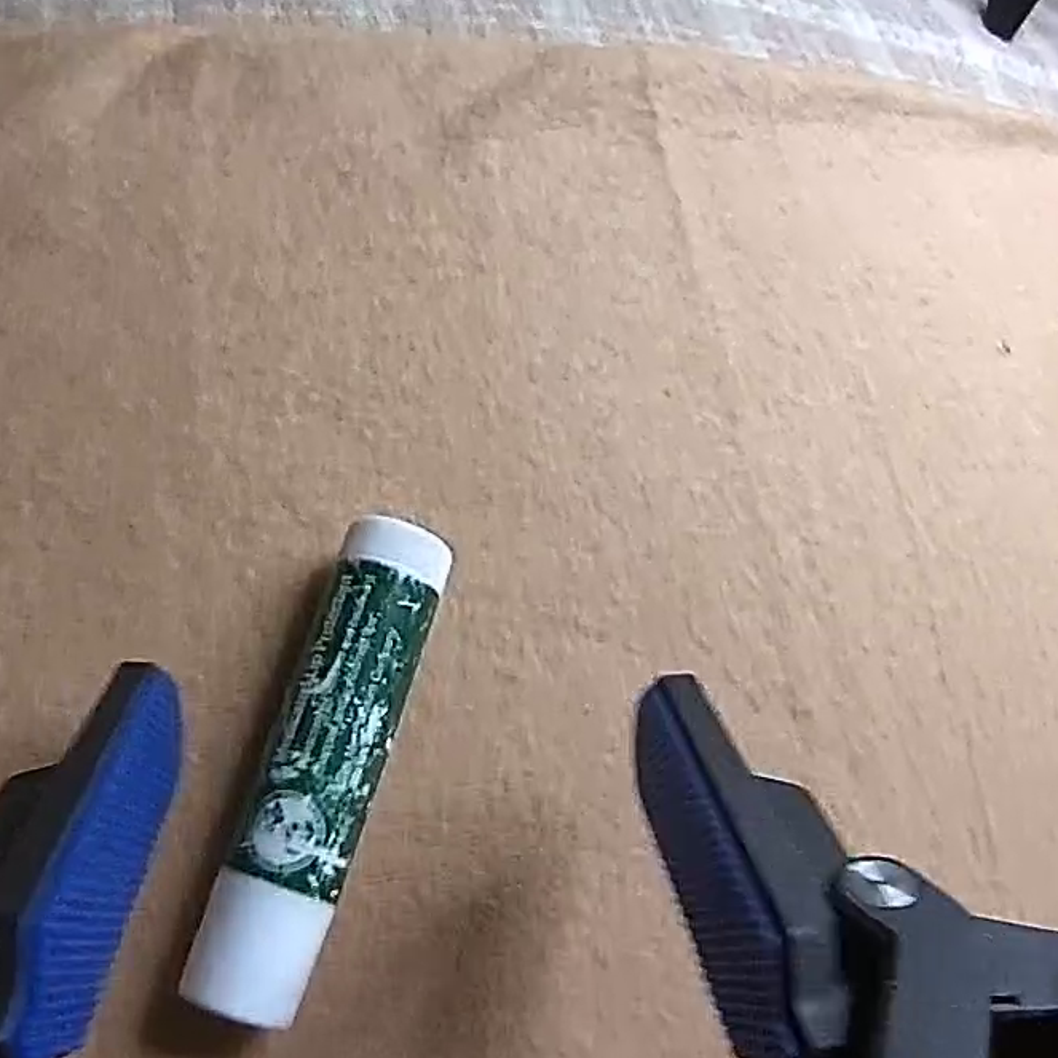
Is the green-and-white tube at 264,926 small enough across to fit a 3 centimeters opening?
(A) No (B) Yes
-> B
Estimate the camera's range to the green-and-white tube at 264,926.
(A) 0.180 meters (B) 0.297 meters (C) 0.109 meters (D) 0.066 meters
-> C
